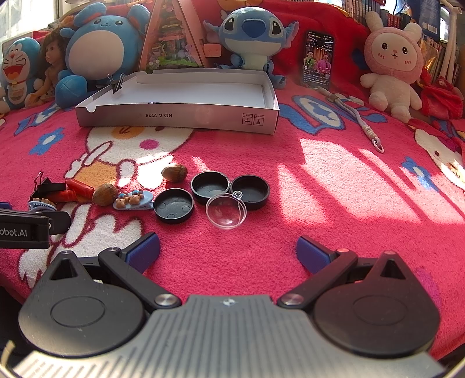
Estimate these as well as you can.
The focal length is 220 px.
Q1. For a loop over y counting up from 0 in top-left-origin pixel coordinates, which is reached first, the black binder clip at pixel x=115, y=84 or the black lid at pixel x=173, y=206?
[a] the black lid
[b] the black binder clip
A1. b

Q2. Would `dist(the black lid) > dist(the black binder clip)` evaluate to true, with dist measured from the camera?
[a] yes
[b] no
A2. b

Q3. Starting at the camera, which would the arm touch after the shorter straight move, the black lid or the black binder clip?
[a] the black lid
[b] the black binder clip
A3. a

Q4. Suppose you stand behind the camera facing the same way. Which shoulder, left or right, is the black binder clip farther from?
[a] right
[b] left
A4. a

